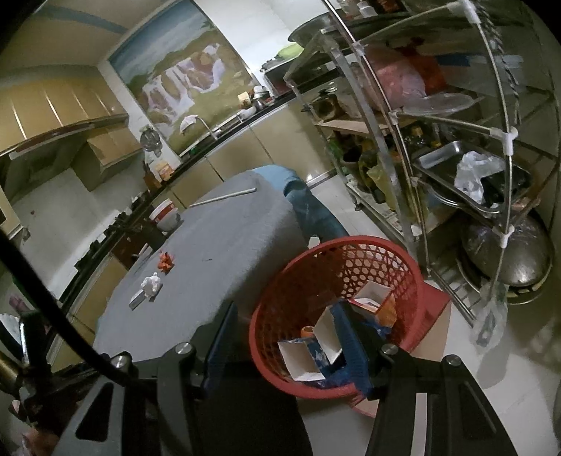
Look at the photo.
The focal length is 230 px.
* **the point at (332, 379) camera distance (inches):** 8.9
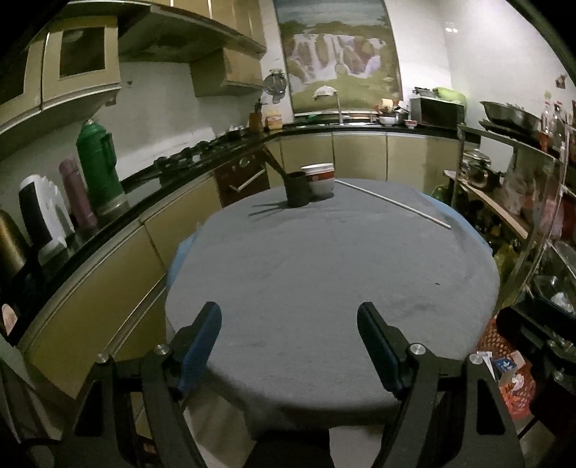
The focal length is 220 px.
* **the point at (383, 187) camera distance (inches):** 30.9
